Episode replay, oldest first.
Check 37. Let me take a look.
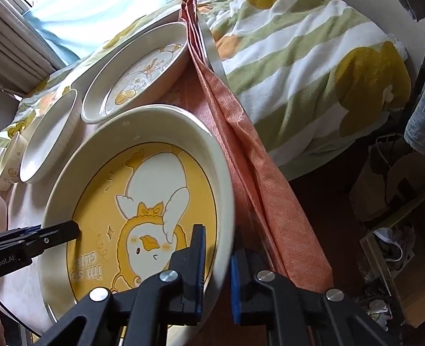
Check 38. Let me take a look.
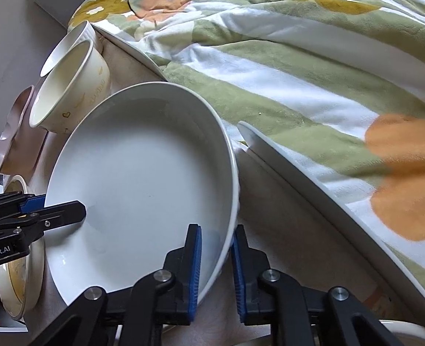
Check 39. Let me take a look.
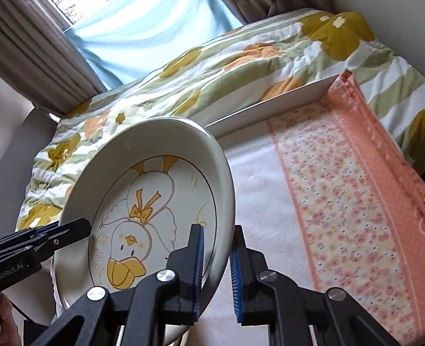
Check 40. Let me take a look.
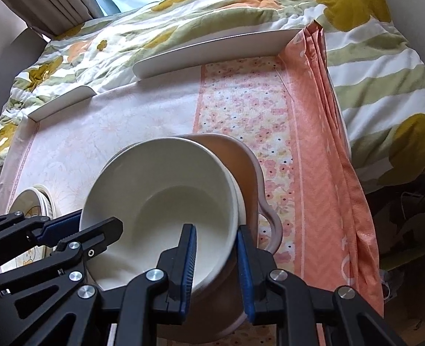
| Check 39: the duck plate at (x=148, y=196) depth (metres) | 0.16 |
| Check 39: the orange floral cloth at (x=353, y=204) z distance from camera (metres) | 0.23 |
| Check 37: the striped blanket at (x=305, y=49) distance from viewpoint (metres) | 0.39 |
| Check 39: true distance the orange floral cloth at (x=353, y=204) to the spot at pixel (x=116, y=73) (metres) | 1.60 |
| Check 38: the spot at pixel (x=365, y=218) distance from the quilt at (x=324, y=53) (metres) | 0.27 |
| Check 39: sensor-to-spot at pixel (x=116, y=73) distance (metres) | 1.38 |
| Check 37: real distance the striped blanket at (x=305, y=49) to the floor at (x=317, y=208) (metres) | 0.52 |
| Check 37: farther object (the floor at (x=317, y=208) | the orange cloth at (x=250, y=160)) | floor |
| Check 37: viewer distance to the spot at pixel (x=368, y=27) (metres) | 0.33 |
